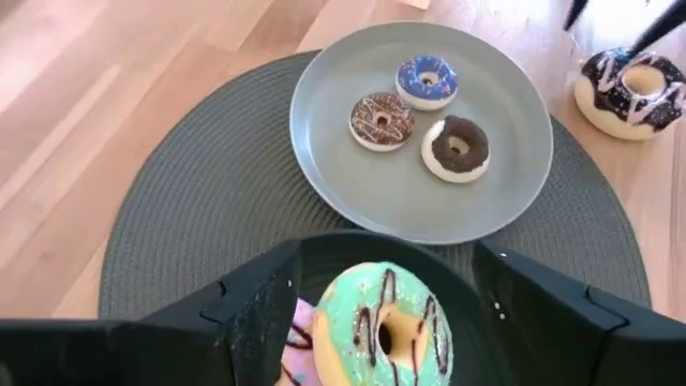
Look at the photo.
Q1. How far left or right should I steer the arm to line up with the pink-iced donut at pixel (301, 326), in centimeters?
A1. left: 3.4 centimeters

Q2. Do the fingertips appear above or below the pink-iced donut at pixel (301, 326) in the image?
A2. above

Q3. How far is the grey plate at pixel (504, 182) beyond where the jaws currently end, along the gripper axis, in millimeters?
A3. about 152 millimeters

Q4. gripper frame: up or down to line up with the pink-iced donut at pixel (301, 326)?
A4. down

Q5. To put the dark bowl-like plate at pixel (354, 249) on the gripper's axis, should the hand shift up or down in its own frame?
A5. down

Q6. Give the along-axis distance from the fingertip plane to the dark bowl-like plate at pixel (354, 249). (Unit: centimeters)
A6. about 10.5 centimeters

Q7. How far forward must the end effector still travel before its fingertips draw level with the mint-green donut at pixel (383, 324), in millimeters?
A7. about 52 millimeters

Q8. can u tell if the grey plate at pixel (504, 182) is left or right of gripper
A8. right

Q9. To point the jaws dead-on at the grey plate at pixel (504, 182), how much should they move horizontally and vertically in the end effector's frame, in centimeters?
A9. right: 10.8 centimeters, down: 2.3 centimeters

